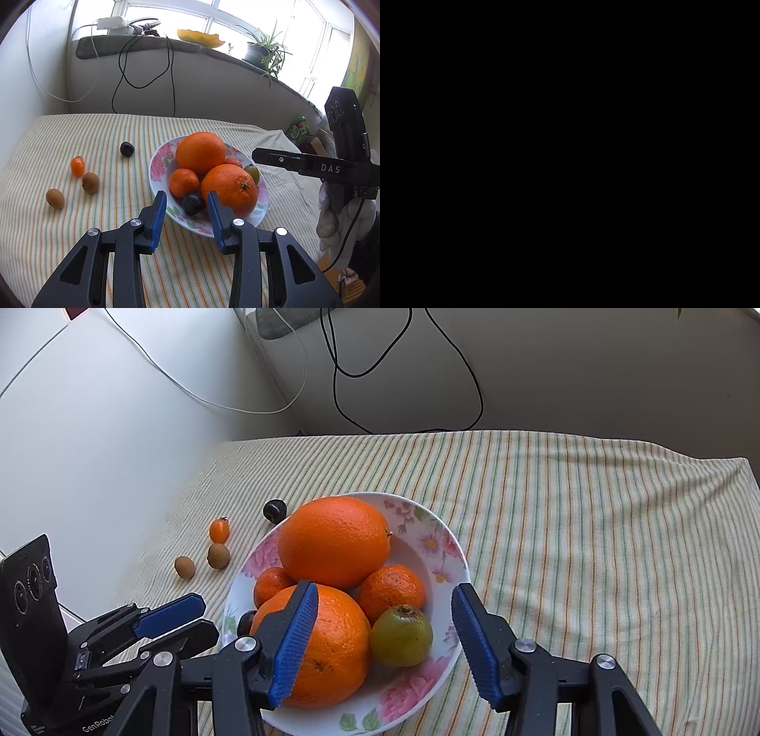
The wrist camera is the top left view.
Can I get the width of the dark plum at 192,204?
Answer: 0.023 m
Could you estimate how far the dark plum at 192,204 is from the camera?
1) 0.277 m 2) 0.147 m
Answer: 2
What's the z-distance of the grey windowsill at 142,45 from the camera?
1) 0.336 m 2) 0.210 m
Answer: 1
